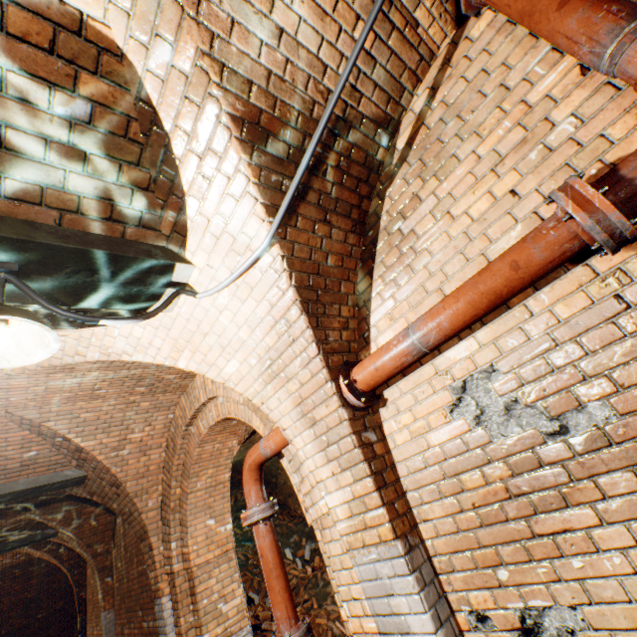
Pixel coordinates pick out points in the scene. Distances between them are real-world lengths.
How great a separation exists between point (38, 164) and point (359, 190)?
188 centimetres

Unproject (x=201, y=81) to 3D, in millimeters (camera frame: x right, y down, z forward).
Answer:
(-568, -1152, 1546)

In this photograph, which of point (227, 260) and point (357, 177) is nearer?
point (227, 260)

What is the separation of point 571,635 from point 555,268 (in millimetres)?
1702

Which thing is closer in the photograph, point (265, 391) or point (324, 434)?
point (324, 434)

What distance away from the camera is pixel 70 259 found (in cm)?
185

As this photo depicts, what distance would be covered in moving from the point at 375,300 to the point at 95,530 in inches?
395

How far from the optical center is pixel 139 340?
2.88 metres

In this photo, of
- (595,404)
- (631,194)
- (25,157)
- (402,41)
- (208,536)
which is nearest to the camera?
(631,194)

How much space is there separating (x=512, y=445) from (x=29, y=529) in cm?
1082

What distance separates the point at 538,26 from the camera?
1.57 m

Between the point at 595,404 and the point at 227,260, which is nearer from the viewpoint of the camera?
the point at 595,404

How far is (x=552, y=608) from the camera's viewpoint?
153cm

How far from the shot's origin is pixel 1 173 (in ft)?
5.09

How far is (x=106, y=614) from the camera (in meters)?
7.77

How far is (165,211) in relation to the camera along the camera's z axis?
79.4 inches

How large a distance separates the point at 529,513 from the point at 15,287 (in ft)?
10.1

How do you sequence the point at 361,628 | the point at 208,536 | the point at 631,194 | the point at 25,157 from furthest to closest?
1. the point at 208,536
2. the point at 361,628
3. the point at 25,157
4. the point at 631,194

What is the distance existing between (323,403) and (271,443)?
1.00 metres

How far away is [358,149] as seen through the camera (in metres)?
2.22

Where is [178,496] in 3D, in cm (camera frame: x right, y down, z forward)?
(-225, 286, 512)

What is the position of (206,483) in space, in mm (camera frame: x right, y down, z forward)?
(-1805, 2655, 5133)

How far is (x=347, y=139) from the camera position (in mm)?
2133
